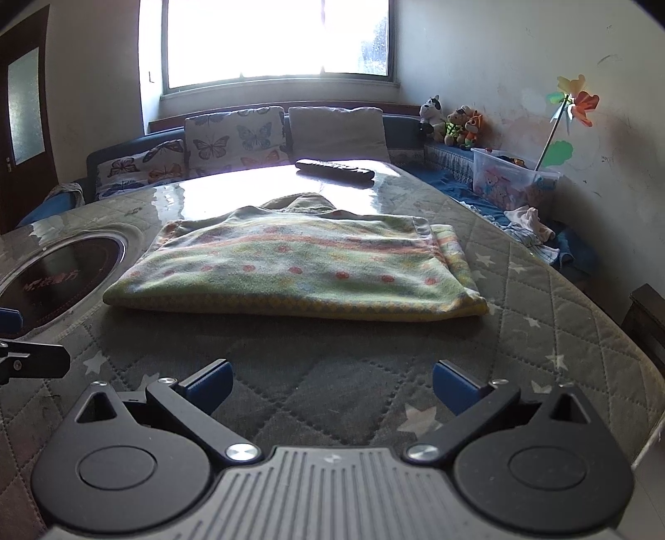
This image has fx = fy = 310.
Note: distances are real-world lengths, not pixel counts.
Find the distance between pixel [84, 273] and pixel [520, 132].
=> 1888 mm
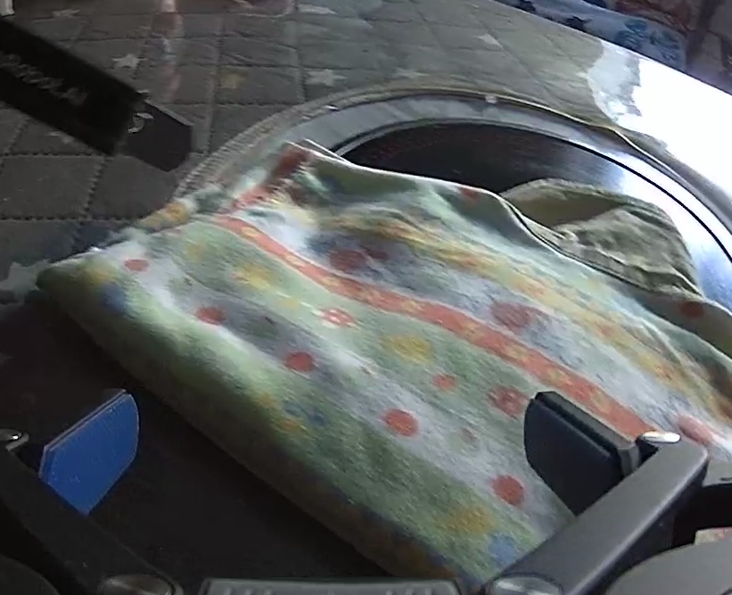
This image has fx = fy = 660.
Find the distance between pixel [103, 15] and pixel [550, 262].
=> 405 mm
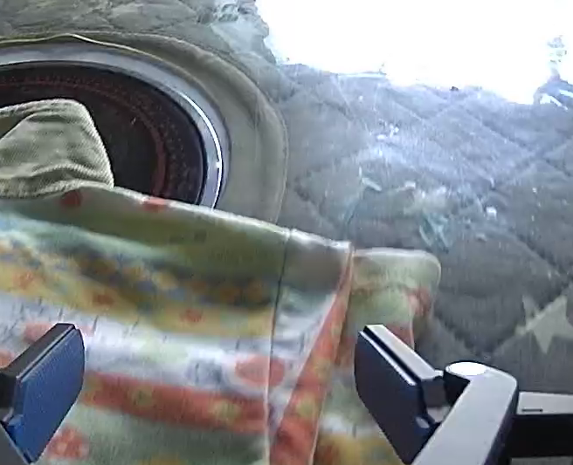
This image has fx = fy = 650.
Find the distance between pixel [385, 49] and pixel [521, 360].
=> 221 mm
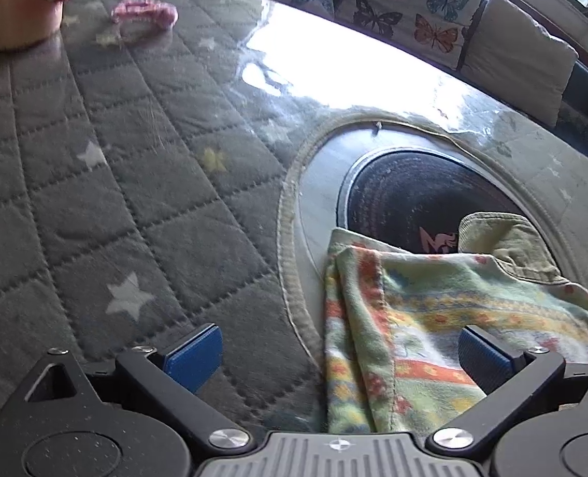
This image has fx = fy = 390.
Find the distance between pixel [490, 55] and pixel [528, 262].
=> 1685 mm
